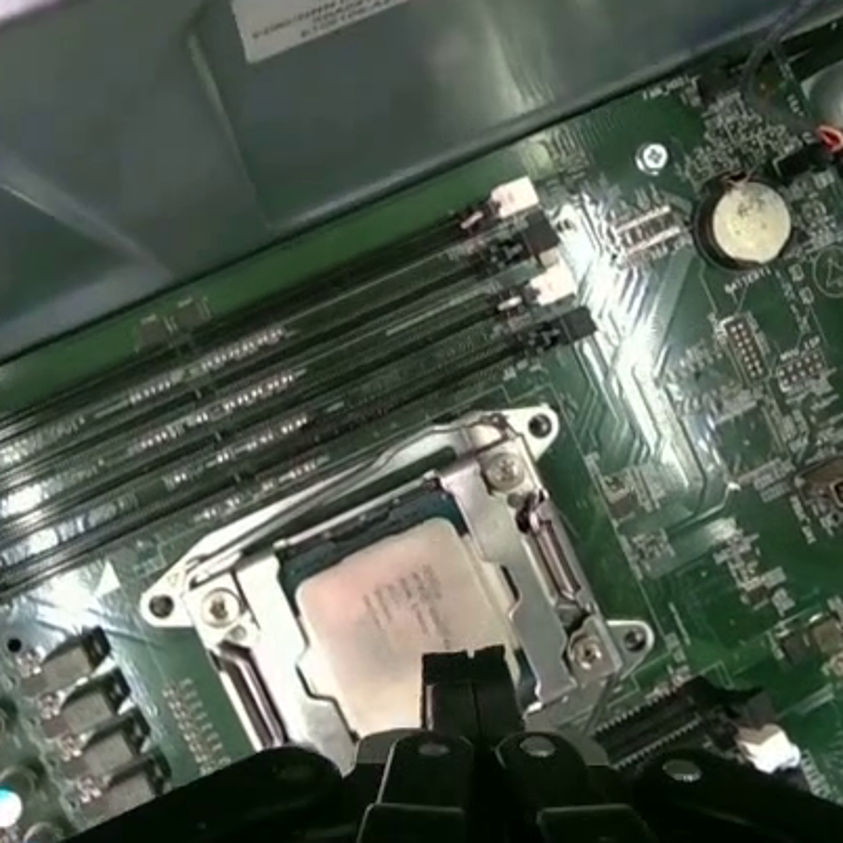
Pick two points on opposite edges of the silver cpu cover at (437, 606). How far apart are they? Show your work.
Actual span ≈ 8.2 cm
Edge pixels: (231, 696), (569, 549)
Span in the image = sqrt((569 - 231)^2 + (696 - 549)^2) = 369 px
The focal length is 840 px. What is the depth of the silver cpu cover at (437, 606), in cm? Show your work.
Depth = focal length * actual span / span in the image = 840 * 8.2 / 369 = 18.7 cm
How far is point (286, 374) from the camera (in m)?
0.186
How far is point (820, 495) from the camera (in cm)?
20.0
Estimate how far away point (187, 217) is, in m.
0.138
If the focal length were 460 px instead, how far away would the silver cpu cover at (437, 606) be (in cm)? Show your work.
Depth = focal length * actual span / span in the image = 460 * 8.2 / 369 = 10.2 cm
